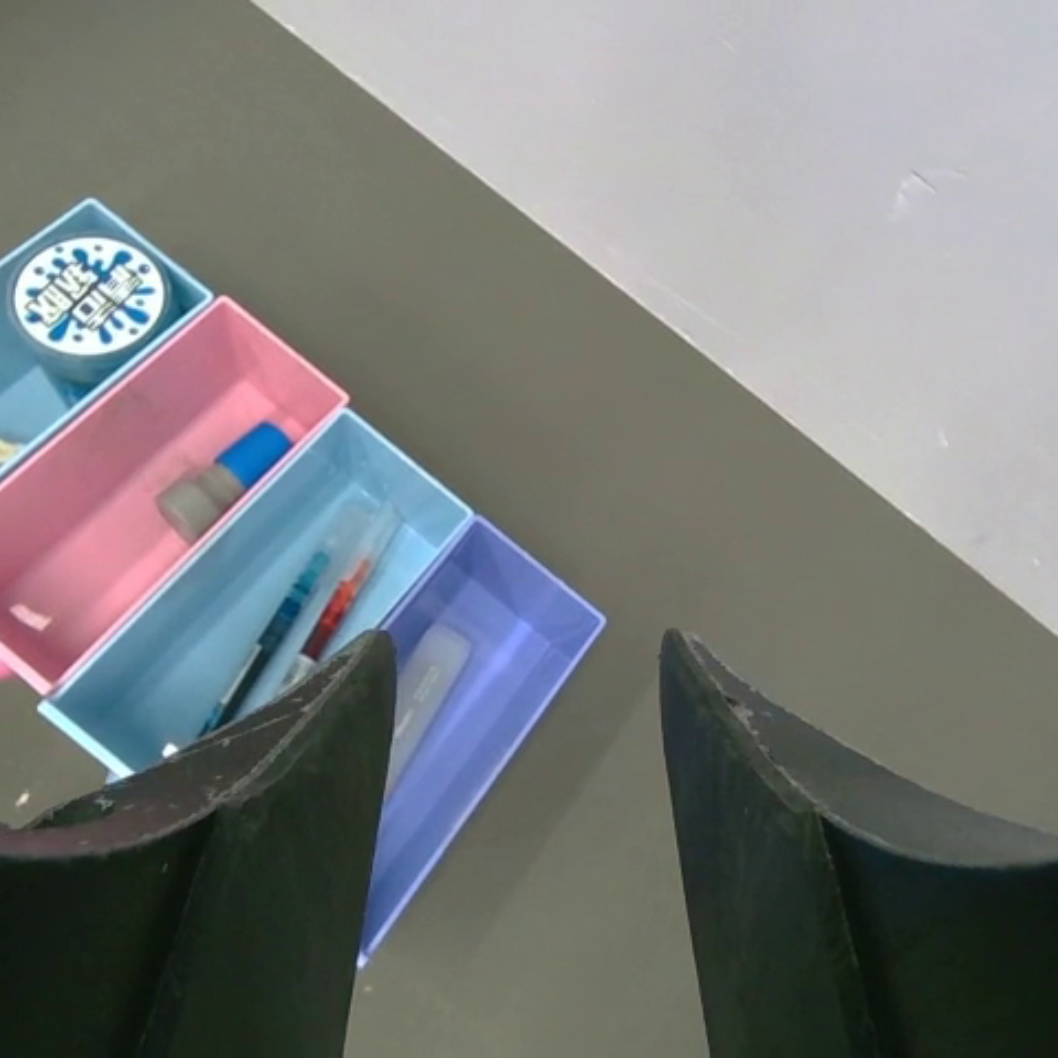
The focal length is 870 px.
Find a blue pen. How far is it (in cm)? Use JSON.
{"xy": [274, 640], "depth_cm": 40.1}
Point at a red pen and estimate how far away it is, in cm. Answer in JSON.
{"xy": [340, 607], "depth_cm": 41.1}
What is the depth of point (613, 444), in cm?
48.7
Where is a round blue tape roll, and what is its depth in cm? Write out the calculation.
Position in the image: (87, 292)
Edges: (33, 345), (145, 252)
Apparent size = √((145 − 33)² + (345 − 252)²) = 146 px
True size ≈ 6.1 cm
Depth = focal length × true size / apparent size = 870 × 6.1 / 146 = 36.3 cm
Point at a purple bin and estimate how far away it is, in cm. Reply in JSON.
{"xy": [505, 728], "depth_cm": 38.6}
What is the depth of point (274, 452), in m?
0.406
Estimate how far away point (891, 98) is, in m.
0.341
